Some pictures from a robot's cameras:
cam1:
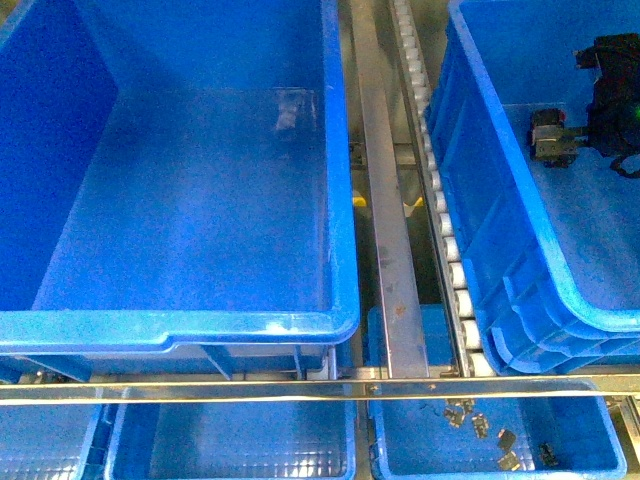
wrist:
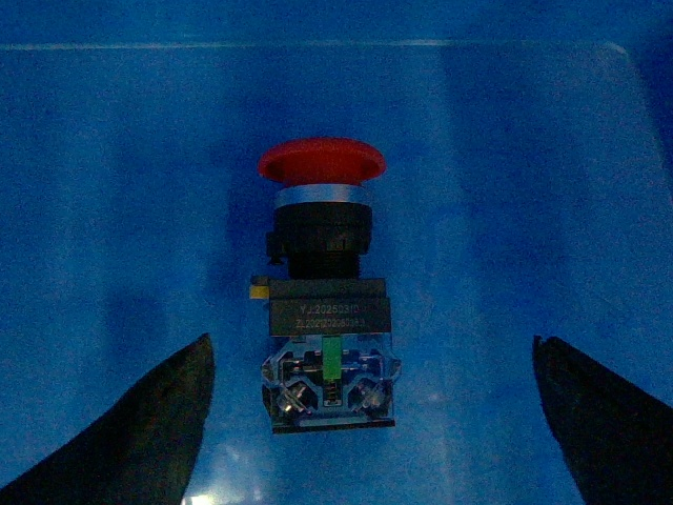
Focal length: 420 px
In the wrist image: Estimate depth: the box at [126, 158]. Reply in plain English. That's 15.2 centimeters.
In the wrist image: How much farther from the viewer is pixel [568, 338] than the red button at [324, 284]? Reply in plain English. That's about 3.6 centimeters.
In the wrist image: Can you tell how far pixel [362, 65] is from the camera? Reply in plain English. Around 16.6 centimeters.
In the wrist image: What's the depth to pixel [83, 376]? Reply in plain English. 13.3 centimeters or so.
